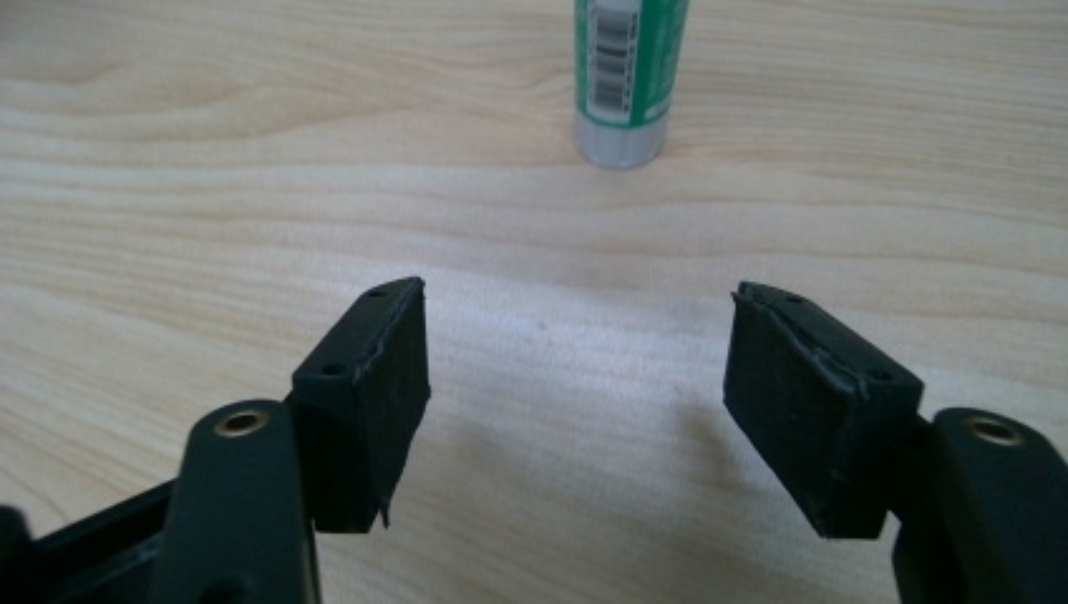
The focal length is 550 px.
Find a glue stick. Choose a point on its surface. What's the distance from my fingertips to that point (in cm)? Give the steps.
Where the fingertips would meet: at (576, 333), depth ≈ 11.2 cm
Glue stick: at (628, 31), depth ≈ 11.3 cm
Forward = object depth − fingertip depth = 11.3 − 11.2 = 0.1 cm
Right of the fingertips ≈ 1.1 cm
Down from the fingertips ≈ -6.3 cm
Distance = √(forward² + right² + down²) = √(0.1² + 1.1² + (-6.3)²) = 6.4 cm
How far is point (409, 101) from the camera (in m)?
0.17
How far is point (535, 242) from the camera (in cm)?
13.9
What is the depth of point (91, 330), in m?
0.14
